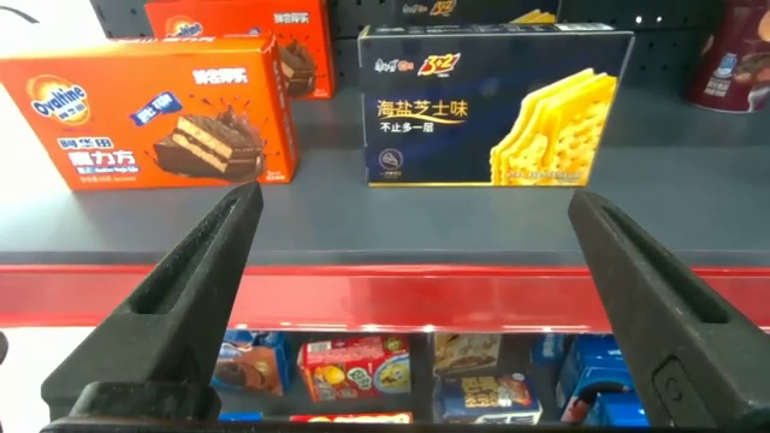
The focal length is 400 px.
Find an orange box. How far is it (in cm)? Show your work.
Position in the image: (153, 113)
Endpoints: (146, 38), (151, 186)
Span in the image = √((151 - 146)² + (186 - 38)²) = 148 px
True span ≈ 10.2 cm
Depth = focal length × true span / span in the image = 400 × 10.2 / 148 = 27.6 cm
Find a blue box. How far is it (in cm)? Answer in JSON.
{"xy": [594, 371], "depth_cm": 48.7}
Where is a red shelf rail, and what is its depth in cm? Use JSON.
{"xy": [407, 298], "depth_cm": 23.2}
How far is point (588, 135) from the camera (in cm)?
25.8
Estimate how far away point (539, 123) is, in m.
0.26
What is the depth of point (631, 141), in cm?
33.7
